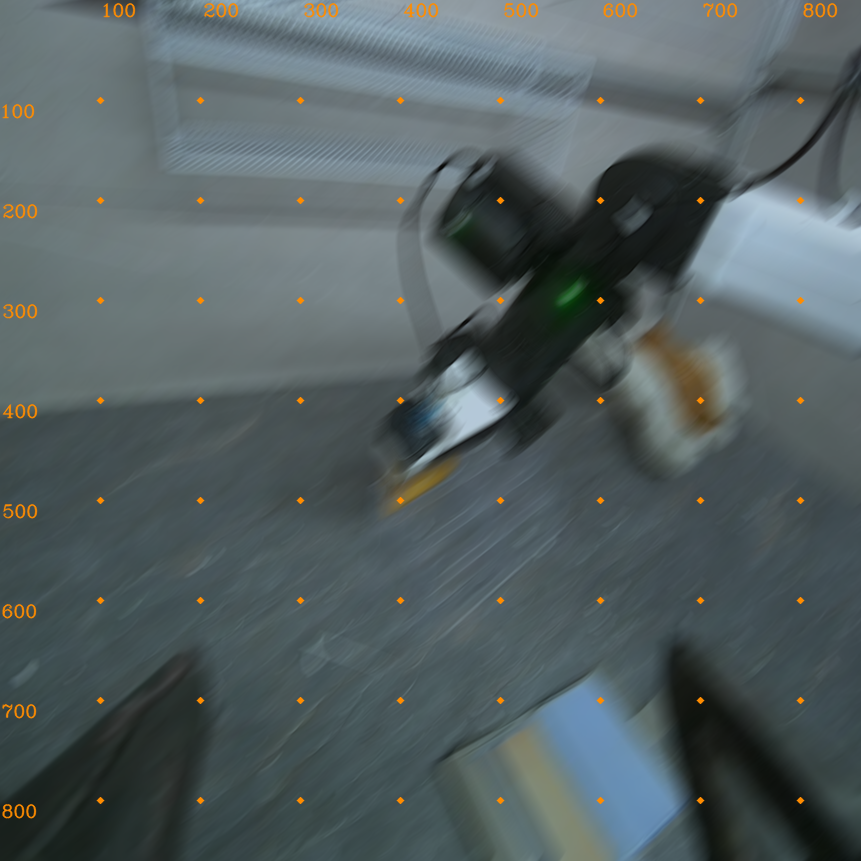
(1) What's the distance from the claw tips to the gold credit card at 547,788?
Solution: 33.1 cm
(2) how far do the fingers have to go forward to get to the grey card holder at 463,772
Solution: 13.7 cm
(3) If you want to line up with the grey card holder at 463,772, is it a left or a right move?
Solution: Right
